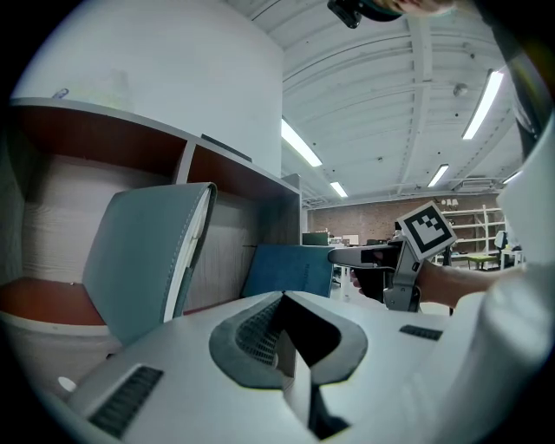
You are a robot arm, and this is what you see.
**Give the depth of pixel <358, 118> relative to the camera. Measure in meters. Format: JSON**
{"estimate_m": 1.46}

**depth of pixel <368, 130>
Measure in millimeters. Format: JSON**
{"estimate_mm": 1635}

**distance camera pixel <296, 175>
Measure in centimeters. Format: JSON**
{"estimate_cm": 33}

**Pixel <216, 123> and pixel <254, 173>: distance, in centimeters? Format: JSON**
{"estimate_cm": 23}

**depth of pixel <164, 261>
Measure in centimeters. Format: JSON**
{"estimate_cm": 7}

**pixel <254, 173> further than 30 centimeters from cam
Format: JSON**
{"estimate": false}

